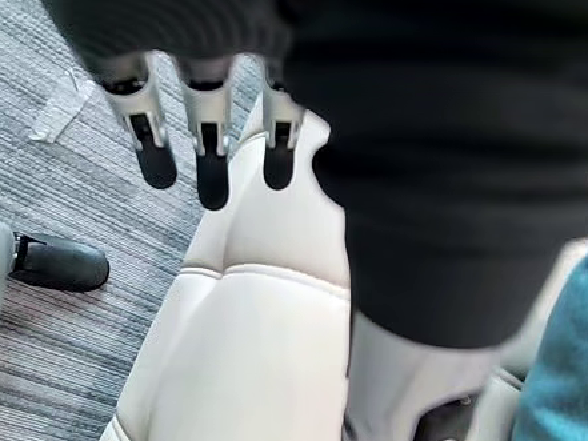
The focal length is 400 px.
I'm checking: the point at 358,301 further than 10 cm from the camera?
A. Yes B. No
B

